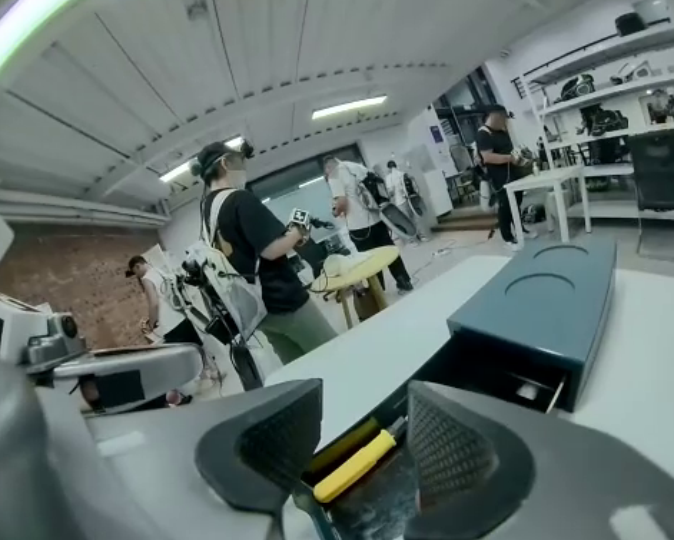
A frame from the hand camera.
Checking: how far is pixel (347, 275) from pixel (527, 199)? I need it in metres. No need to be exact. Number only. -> 3.4
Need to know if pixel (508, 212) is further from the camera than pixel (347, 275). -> Yes
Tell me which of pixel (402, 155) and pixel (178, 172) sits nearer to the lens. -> pixel (178, 172)
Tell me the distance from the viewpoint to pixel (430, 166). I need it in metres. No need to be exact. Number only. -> 4.4
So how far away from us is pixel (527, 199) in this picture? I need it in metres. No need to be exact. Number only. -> 2.5
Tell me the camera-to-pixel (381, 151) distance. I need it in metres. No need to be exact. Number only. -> 4.4
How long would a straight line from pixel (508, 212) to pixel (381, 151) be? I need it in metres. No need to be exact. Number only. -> 3.3
